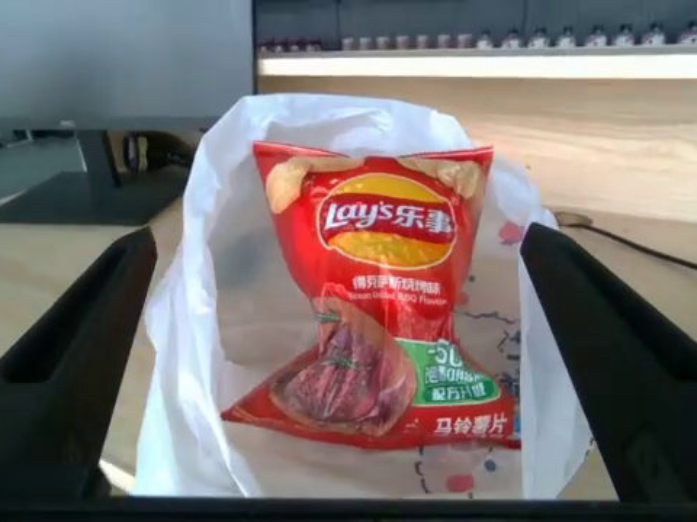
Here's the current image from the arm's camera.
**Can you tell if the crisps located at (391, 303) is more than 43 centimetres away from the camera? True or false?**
False.

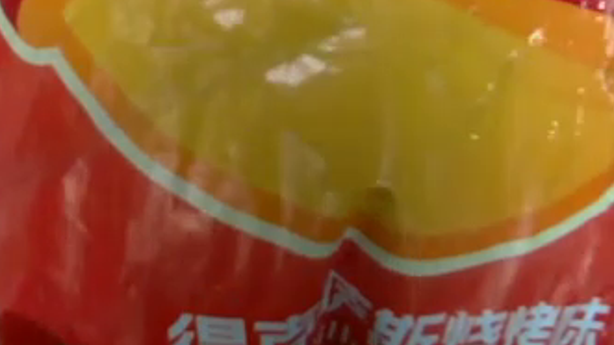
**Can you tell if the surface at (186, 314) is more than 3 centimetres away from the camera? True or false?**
True.

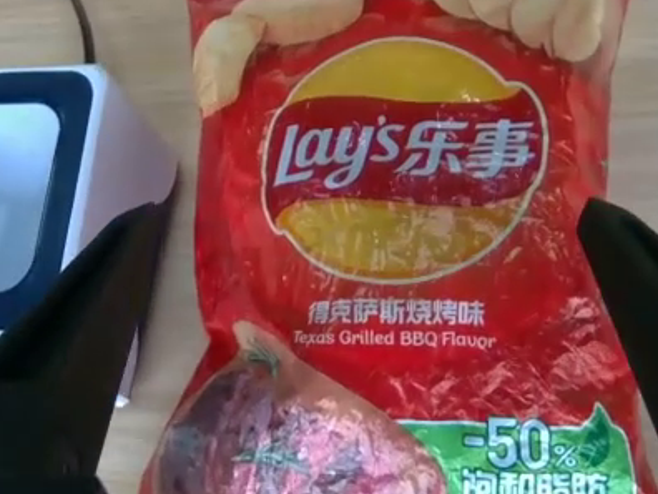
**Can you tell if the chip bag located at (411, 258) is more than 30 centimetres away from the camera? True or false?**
False.

